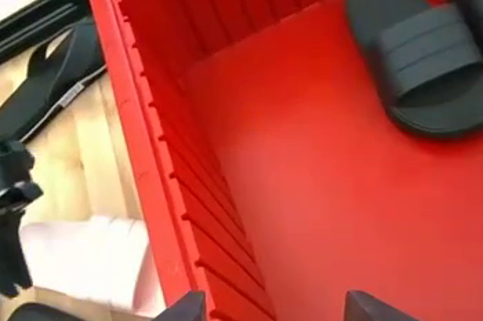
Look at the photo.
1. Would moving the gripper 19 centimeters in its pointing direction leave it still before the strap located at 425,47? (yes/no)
Yes
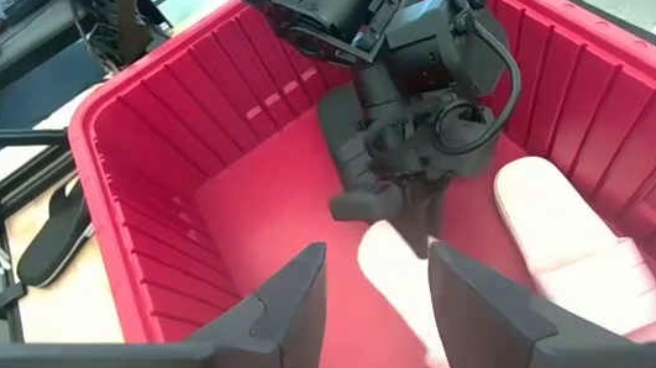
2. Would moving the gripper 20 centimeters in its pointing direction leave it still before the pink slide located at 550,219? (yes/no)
Yes
